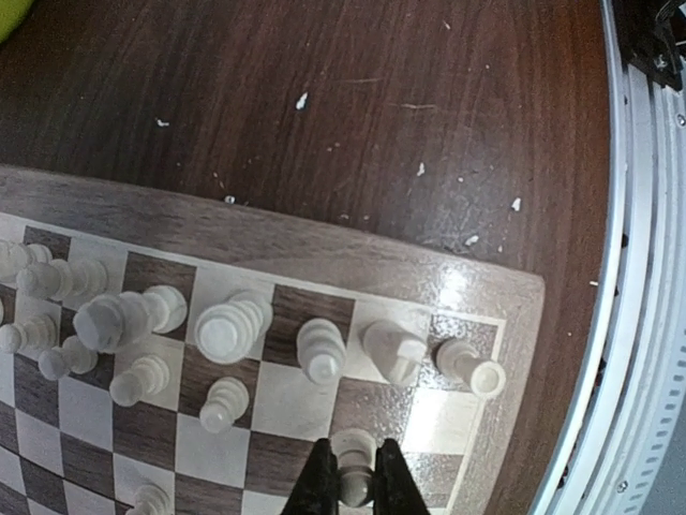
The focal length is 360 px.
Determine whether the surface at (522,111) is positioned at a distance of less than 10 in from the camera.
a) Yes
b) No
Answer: a
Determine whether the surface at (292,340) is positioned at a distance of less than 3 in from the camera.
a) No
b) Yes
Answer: a
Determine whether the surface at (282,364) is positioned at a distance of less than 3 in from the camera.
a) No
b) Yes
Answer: a
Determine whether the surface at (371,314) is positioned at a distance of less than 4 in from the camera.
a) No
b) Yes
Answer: a
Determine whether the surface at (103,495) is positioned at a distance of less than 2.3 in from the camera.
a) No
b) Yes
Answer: a
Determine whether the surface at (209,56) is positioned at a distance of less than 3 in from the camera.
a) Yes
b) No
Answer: b
